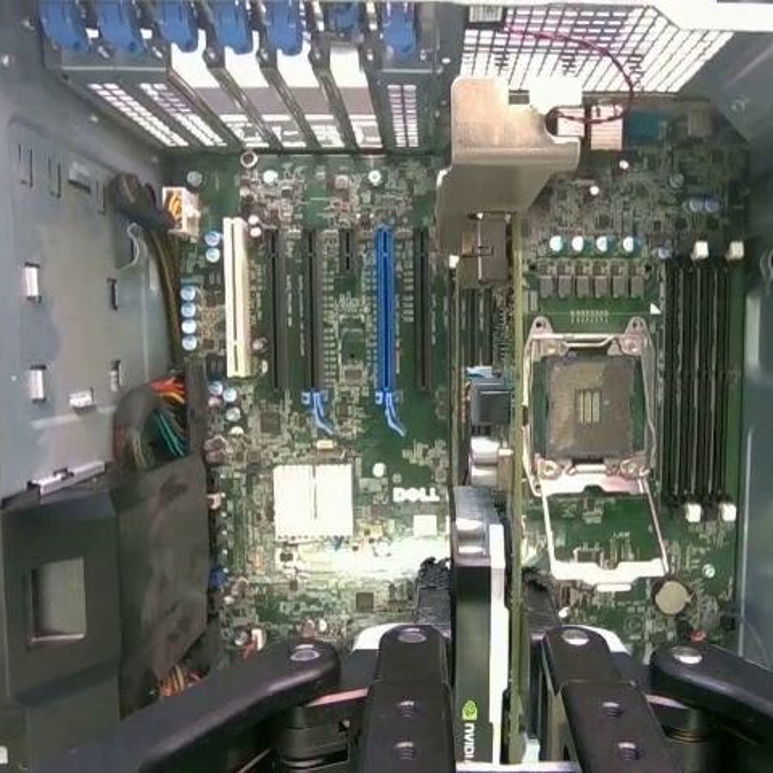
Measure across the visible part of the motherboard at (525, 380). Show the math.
True span ~ 30.2 cm
Endpoints: (209, 382), (737, 380)
Apparent span = sqrt((737 - 209)**2 + (382 - 380)**2) = 528 px
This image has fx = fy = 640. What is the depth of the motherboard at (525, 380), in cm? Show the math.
Depth = focal length * true span / apparent span = 640 * 30.2 / 528 = 36.6 cm
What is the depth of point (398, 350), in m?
0.359
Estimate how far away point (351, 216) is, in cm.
35.5
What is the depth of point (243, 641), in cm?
37.0
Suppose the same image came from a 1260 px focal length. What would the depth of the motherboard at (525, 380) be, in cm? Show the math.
Depth = focal length * true span / apparent span = 1260 * 30.2 / 528 = 72.1 cm
